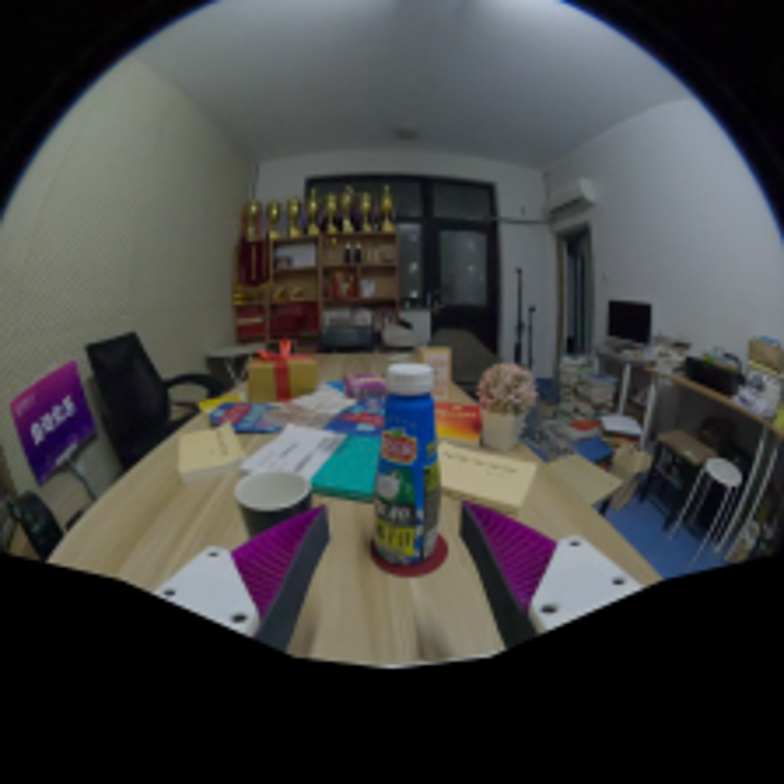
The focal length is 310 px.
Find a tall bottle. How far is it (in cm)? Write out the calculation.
Pixel: (407, 463)
Edge pixels: (379, 463), (435, 463)
Size in pixels = 435 - 379 = 56 px
Actual size ≈ 5.1 cm
Depth = focal length · actual size / size in pixels = 310 · 5.1 / 56 = 28.2 cm
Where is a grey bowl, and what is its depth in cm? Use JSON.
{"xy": [274, 498], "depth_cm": 30.5}
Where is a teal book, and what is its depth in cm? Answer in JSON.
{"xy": [348, 463], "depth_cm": 50.3}
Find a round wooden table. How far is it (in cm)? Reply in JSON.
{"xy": [369, 624], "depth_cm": 22.0}
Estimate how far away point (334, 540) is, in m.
0.341
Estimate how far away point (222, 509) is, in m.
0.371
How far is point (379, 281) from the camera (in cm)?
326.4
